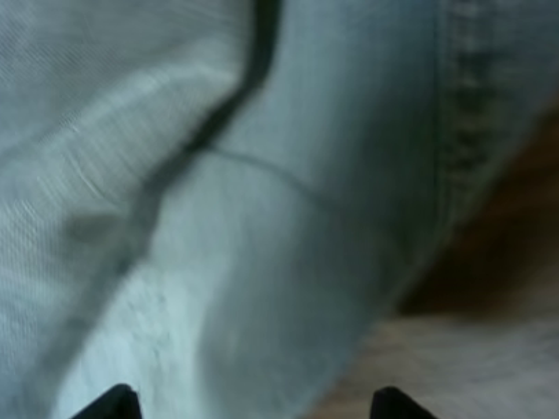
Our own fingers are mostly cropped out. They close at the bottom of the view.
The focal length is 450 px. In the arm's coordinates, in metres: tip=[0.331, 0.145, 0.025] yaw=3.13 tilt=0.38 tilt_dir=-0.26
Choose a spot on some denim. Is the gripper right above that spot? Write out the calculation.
Denim: pixel (222, 130)
Spot straight below the gripper: (299, 332)
Error right in the image ≈ -0.024 m
Error up in the image ≈ 0.055 m
Image right, in the arm's axes = (cos(yaw), sin(yaw)) = (cos(3.13), sin(3.13)) = (-1.000, 0.012)
Image up, in the arm's axes = (-sin(yaw), cos(yaw)) = (-0.012, -1.000)
Move = error right * image right + error up * image up = -0.024 * (-1.000, 0.012) + 0.055 * (-0.012, -1.000) = (0.023, -0.055) m
Goal = tip + move = (0.331, 0.145) + (0.023, -0.055) = (0.354, 0.090) m
Distance to move = sqrt(0.023^2 + (-0.055)^2) = 0.060 m
Lined up (within 0.02 m)? 0.060 >= 0.02, so no
